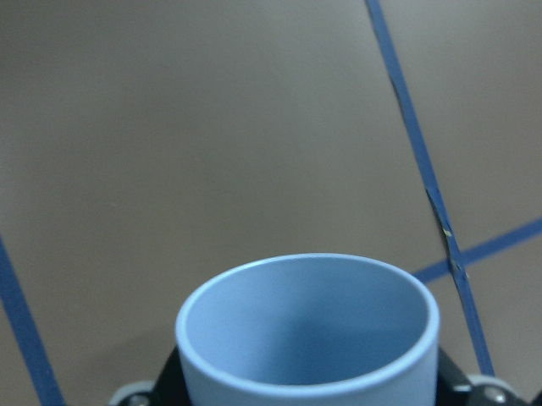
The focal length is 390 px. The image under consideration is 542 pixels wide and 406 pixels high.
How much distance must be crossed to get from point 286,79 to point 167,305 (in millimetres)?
146

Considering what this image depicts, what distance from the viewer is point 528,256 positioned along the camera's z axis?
0.936 ft

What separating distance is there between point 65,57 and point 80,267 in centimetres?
10.8

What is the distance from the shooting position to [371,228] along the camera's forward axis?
0.815ft

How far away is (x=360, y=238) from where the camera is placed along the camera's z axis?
0.807 feet

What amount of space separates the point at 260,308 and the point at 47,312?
0.120m

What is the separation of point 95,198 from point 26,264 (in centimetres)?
4.5

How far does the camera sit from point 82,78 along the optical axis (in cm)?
20.2

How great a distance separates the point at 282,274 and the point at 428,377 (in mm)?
59

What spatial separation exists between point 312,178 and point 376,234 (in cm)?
5.5

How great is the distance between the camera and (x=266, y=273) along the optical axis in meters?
0.152

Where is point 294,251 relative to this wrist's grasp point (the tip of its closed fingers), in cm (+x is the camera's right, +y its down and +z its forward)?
(0.1, -3.0, 7.2)

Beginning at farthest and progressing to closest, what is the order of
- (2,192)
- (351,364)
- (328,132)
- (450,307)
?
(450,307)
(328,132)
(2,192)
(351,364)

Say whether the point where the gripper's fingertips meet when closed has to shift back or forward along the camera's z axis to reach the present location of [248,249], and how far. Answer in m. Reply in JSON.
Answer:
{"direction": "forward", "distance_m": 0.064}

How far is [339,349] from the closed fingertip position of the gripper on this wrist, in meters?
0.020

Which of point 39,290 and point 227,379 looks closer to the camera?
point 227,379

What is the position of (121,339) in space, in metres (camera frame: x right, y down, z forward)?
(-0.078, 0.070, 0.204)

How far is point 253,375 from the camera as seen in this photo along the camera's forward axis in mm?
134

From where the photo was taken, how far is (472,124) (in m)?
0.274

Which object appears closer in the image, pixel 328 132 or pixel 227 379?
pixel 227 379

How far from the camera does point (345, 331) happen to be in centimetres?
14.5

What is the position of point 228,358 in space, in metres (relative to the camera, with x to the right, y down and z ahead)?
(-0.014, 0.051, 0.129)

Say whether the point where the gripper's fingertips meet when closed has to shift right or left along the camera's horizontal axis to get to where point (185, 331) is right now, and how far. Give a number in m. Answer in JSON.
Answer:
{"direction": "left", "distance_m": 0.039}

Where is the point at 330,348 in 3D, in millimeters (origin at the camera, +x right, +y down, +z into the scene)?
(22, 53, 146)

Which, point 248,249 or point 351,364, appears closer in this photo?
point 351,364

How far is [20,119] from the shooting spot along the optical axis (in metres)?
0.193

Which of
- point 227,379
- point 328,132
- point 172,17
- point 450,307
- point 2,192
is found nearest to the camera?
point 227,379
